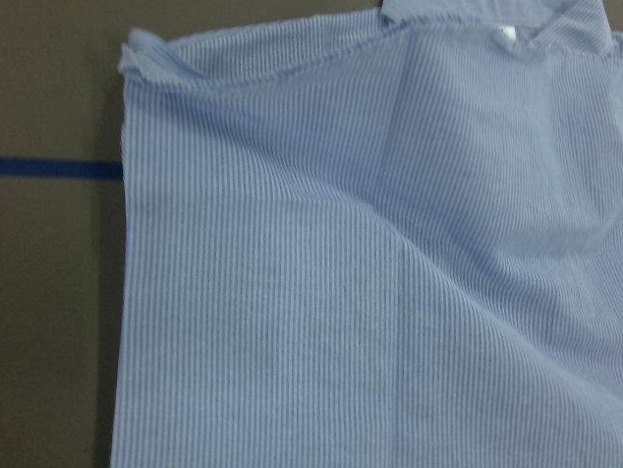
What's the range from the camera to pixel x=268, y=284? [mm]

About 225 mm.

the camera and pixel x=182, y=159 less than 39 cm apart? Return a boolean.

true

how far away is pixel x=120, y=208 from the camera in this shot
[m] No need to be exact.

Roughly 0.22 m from the viewpoint.

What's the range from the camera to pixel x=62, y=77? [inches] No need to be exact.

9 in or so.

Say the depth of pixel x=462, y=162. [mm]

Close to 264 mm.

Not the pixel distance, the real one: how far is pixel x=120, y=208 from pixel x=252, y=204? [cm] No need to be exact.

~6 cm

